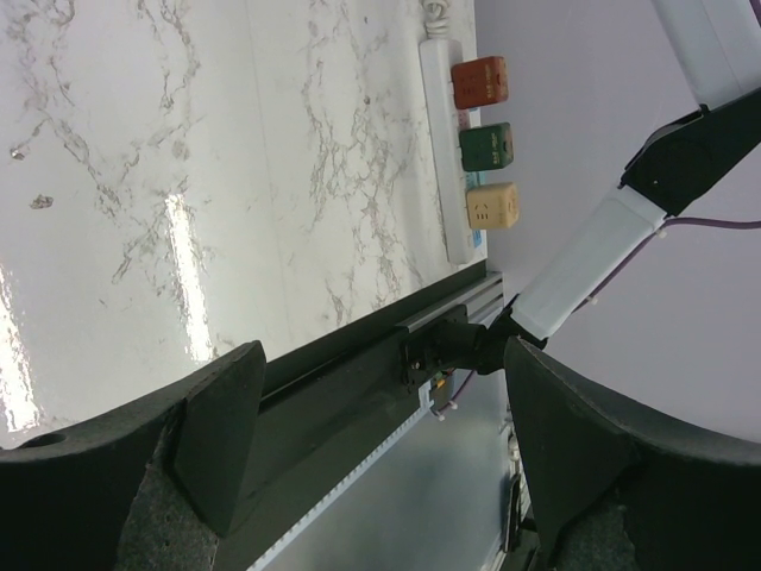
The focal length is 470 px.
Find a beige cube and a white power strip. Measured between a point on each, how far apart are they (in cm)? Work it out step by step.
Beige cube: pixel (492, 202), depth ≈ 64.8 cm
White power strip: pixel (440, 54), depth ≈ 59.4 cm
Offset in the image plane ≈ 19.8 cm
Depth offset = 64.8 - 59.4 = 5.4 cm
Straight-line distance = sqrt(offset in the image plane^2 + depth offset^2) = sqrt(19.8^2 + 5.4^2) = 20.5 cm
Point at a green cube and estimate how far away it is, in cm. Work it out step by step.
Pixel: (488, 145)
Edge pixels: (462, 151), (511, 144)
Apparent size = sqrt((511 - 462)^2 + (151 - 144)^2) = 49 px
Physical size ≈ 6.6 cm
Depth = focal length * physical size / apparent size = 470 * 6.6 / 49 = 63.3 cm
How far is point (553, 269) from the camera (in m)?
0.504
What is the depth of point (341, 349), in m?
0.481
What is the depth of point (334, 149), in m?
0.454
